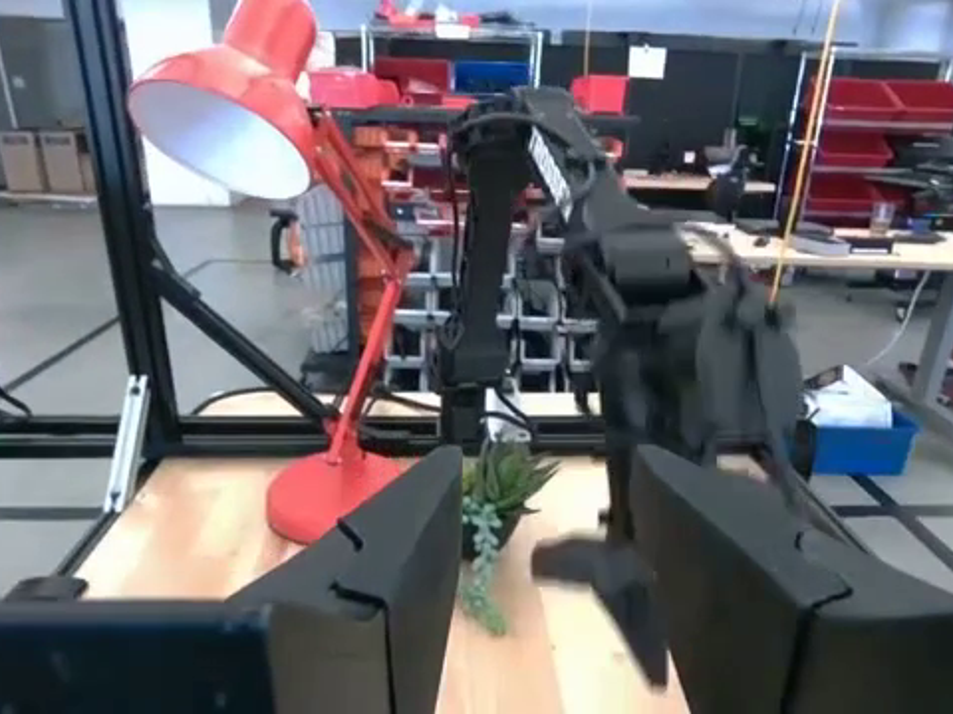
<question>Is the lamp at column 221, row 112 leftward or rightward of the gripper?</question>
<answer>left</answer>
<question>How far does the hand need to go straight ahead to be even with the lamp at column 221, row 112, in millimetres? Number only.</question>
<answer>348</answer>
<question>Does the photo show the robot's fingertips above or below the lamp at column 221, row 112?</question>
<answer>below</answer>
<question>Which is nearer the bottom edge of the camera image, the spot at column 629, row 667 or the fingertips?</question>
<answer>the spot at column 629, row 667</answer>
